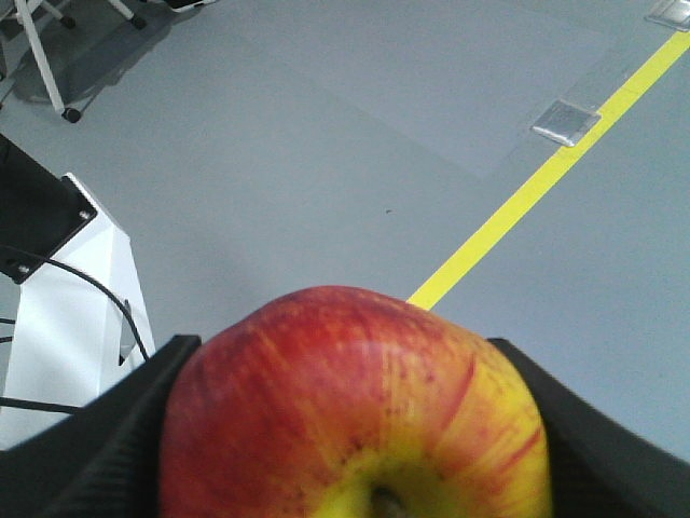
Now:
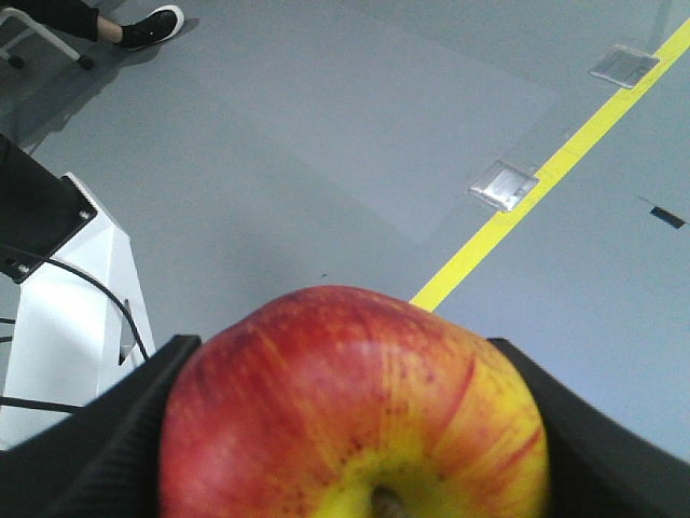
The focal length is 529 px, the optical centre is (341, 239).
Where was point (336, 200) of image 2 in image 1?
[398, 140]
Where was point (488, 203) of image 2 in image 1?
[552, 139]
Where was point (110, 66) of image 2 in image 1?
[162, 24]
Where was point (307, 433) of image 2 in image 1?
moved
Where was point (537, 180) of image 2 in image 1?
[599, 117]
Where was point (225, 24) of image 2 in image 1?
out of view
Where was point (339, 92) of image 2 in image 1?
[394, 42]
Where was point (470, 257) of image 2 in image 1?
[535, 187]
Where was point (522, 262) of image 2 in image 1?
[587, 190]
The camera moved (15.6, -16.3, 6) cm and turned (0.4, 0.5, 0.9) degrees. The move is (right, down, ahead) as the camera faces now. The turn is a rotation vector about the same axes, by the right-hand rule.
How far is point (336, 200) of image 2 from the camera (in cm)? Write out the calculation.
Match in image 1: (398, 140)
Lens distortion: small
With the camera's turn undone = (398, 140) rotated by (-0.4, -0.5, -0.9) degrees = (392, 143)
Shift in y = 143 - 200 = -57 px
Pixels from centre = 143 - 239 = -96 px
Depth = (focal length × move down - pixels from centre × move ahead) / shift = (529 × (-16.3) - (-96) × 6) / (-57) = (-8622.7 - (-576)) / (-57) = -8046.7 / (-57) = 141.2 cm
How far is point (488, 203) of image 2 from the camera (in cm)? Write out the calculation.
Match in image 1: (552, 139)
Lens distortion: small
With the camera's turn undone = (552, 139) rotated by (-0.4, -0.5, -0.9) degrees = (545, 140)
Shift in y = 140 - 203 = -63 px
Pixels from centre = 140 - 239 = -99 px
Depth = (focal length × move down - pixels from centre × move ahead) / shift = (529 × (-16.3) - (-99) × 6) / (-63) = (-8622.7 - (-594)) / (-63) = -8028.7 / (-63) = 127.4 cm
